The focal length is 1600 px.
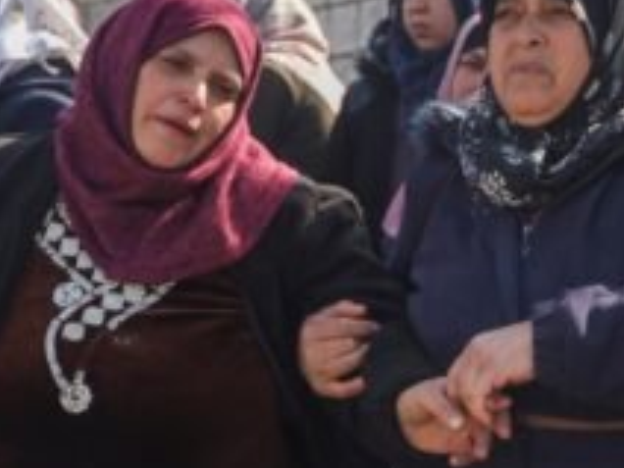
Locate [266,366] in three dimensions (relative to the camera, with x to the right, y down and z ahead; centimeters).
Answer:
(-7, 22, 261)

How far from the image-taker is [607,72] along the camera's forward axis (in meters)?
2.37

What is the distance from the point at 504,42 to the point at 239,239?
533 millimetres

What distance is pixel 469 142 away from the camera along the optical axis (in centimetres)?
248

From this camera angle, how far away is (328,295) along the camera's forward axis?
8.54 feet

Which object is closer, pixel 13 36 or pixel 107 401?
pixel 107 401

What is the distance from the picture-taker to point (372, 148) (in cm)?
383

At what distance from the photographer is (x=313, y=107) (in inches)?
156

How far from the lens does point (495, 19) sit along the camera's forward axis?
2464mm

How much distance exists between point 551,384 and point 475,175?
1.43 ft

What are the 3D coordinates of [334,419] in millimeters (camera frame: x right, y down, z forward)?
(37, 314, 2701)

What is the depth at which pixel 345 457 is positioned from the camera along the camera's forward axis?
2744mm

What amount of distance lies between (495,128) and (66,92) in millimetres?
1468

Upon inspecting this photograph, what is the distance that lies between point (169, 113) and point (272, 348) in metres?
0.41

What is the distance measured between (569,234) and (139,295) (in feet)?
2.31

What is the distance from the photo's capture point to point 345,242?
2.65 meters

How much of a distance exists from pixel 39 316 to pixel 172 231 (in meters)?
0.26

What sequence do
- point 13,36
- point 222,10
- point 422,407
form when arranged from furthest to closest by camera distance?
point 13,36
point 222,10
point 422,407

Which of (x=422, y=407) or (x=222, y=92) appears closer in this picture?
(x=422, y=407)

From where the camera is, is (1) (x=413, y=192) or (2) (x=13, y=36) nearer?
(1) (x=413, y=192)

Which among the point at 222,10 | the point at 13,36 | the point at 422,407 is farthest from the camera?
the point at 13,36

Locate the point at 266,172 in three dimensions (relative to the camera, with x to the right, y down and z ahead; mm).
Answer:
(-76, -103, 2703)

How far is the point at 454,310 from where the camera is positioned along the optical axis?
7.82 feet
